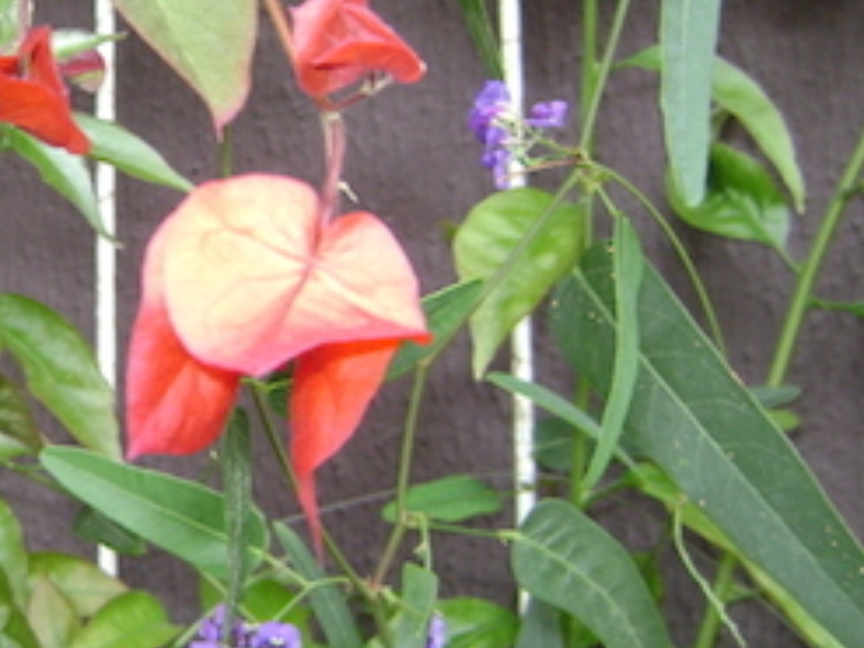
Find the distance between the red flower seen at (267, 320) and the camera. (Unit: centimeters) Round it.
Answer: approximately 49 centimeters
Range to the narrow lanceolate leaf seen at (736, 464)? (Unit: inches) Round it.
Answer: approximately 27 inches
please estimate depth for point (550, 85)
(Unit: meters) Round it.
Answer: approximately 0.95 meters
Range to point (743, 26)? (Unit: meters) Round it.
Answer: approximately 0.93 meters
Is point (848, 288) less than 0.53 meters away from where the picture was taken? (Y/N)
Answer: N
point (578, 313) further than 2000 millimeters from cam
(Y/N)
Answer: N
